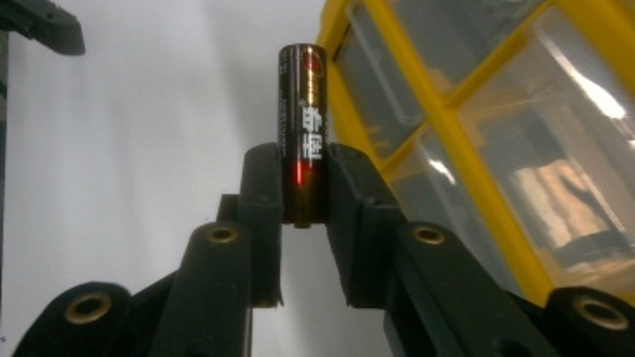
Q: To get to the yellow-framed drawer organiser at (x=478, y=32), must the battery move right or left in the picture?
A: Right
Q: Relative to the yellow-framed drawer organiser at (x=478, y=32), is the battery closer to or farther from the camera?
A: Closer
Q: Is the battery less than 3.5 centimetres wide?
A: Yes
